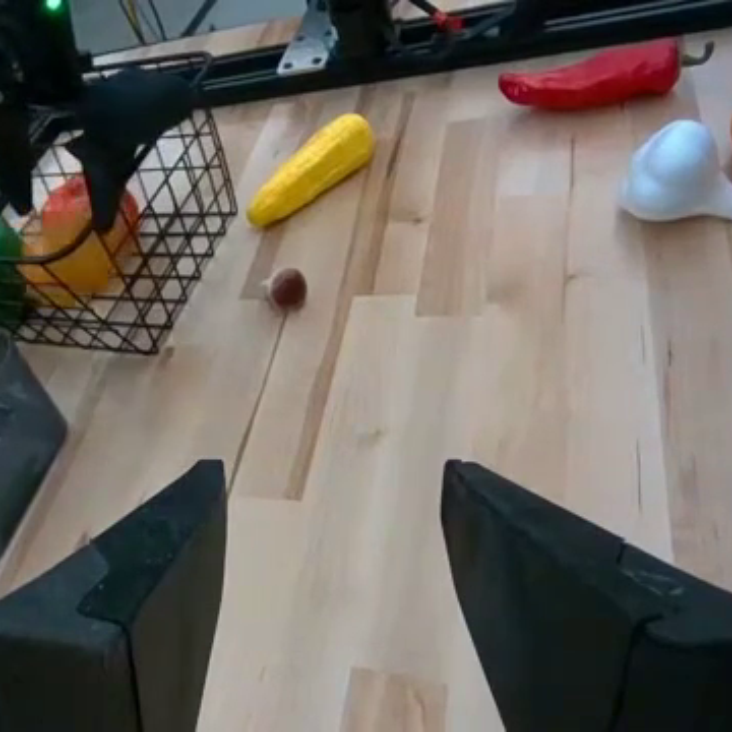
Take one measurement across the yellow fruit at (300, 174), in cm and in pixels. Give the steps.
Physical span ≈ 11.7 cm
Edges: (249, 209), (370, 128)
Span in the image = √((370 − 249)² + (209 − 128)²) = 146 px
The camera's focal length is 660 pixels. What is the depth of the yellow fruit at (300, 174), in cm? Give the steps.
Distance from the camera = focal length × physical span ÷ span in the image = 660 × 11.7 ÷ 146 = 52.9 cm
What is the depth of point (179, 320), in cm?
48.8
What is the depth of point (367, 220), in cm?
49.6
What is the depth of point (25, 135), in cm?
40.9
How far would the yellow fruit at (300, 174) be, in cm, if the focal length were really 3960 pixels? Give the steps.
Distance from the camera = focal length × physical span ÷ span in the image = 3960 × 11.7 ÷ 146 = 317.3 cm
